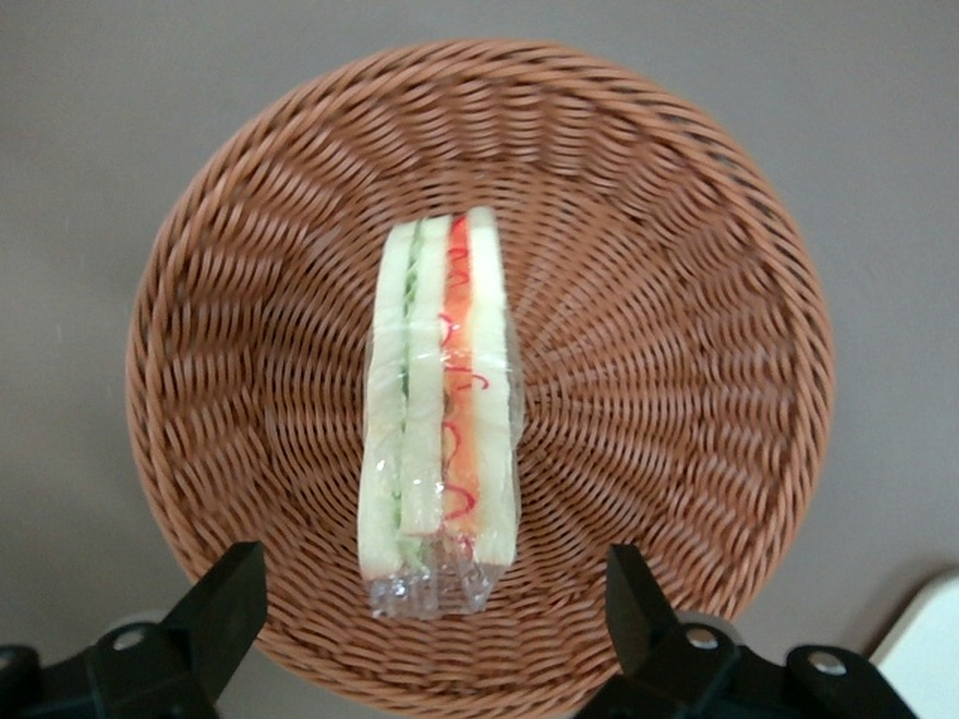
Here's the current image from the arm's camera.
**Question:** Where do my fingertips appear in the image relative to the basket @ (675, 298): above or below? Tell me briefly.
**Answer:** The fingertips appear below the basket @ (675, 298) in the image.

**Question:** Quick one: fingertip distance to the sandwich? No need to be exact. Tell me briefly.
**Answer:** The sandwich sits 52 mm from the gripper's fingertips.

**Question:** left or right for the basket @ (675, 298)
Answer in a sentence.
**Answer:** Compared with the jaws, the basket is off to the right.

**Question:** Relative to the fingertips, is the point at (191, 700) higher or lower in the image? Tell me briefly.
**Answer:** The point at (191, 700) is lower in the image.

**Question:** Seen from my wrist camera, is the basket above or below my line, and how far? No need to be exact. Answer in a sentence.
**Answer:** For the arm to point straight at the basket, its up/down shift in the gripper's own frame is 65 mm up.

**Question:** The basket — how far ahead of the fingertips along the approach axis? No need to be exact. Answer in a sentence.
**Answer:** The forward offset of the basket from the gripper's fingertips along the tool axis is 124 mm.

